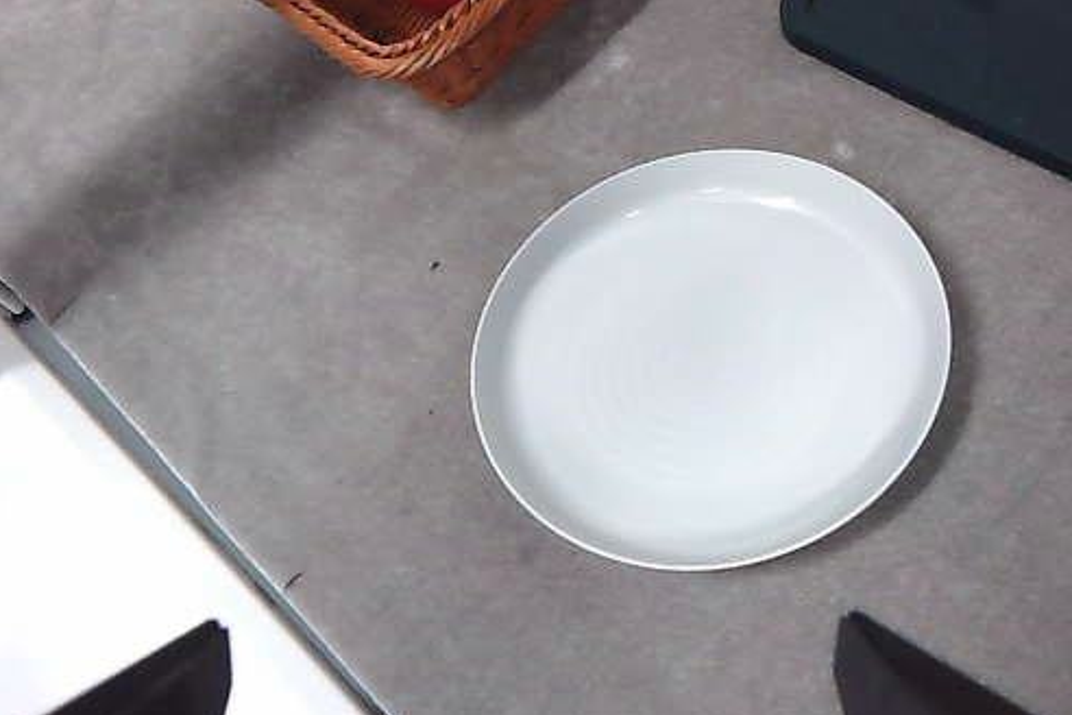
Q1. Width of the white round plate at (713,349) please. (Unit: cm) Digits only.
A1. 18.3

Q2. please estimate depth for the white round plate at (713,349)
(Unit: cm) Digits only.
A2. 39.5

